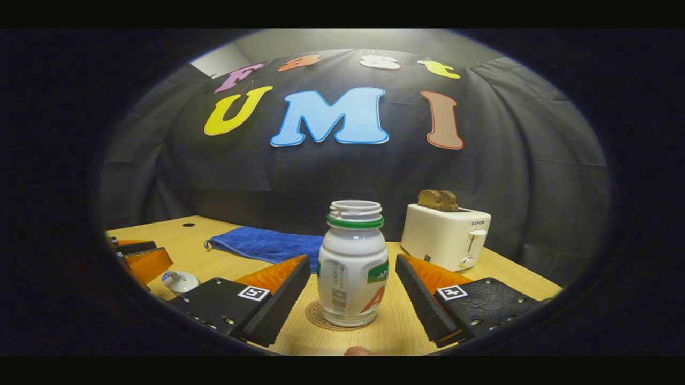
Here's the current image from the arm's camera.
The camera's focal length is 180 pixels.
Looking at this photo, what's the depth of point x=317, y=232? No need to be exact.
56 centimeters
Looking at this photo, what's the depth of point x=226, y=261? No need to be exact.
30 centimeters
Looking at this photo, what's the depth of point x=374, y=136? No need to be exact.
49 centimeters
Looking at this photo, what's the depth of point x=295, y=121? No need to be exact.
51 centimeters
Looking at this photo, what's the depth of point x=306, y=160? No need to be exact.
53 centimeters
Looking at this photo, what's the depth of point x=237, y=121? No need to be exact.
55 centimeters
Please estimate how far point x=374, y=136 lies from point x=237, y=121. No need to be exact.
55 centimeters
